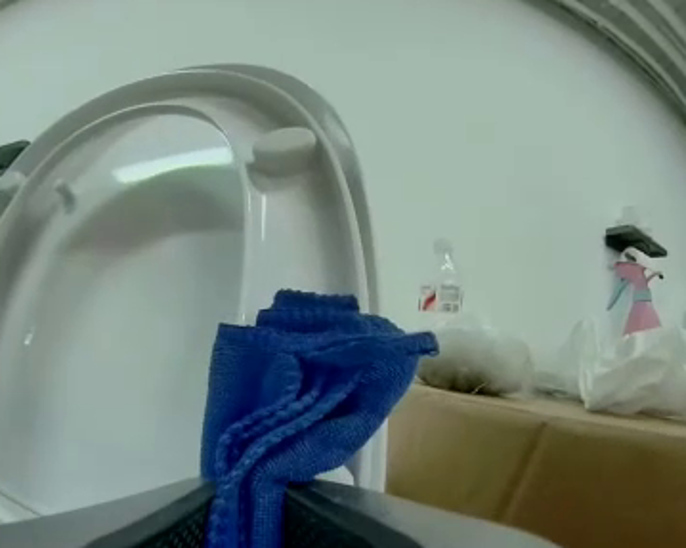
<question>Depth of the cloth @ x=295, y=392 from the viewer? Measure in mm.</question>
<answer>92</answer>
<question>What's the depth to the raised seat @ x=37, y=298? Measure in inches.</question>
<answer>7</answer>
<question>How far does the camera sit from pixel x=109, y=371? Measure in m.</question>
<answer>0.17</answer>
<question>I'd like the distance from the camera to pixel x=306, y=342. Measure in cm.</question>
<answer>10</answer>
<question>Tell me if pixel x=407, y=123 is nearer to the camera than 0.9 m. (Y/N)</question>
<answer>Y</answer>
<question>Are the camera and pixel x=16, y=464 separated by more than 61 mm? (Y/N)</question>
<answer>Y</answer>
